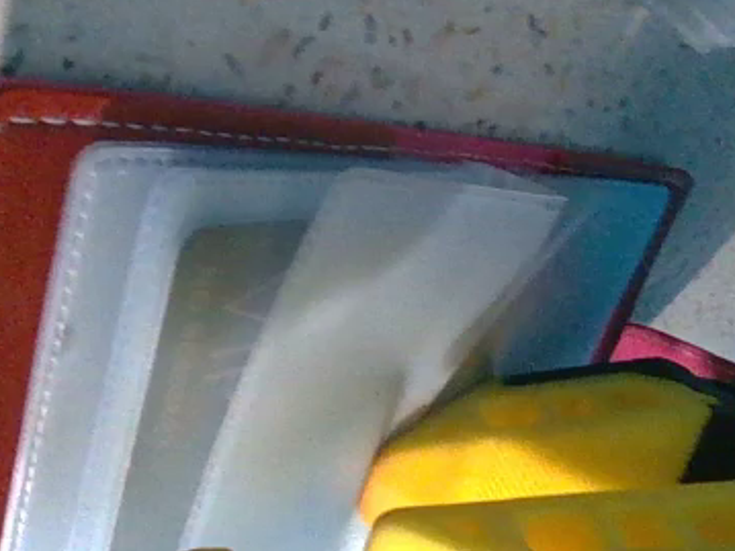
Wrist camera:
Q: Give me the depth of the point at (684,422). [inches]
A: Somewhere near 5.7 inches.
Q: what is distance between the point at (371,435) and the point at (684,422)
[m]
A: I'd say 0.057 meters.
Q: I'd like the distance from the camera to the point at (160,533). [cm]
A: About 11.0 centimeters from the camera.
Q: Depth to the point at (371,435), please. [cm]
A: Depth: 13.5 centimeters.
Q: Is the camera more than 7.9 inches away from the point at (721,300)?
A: Yes.
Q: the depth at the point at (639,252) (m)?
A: About 0.178 meters.
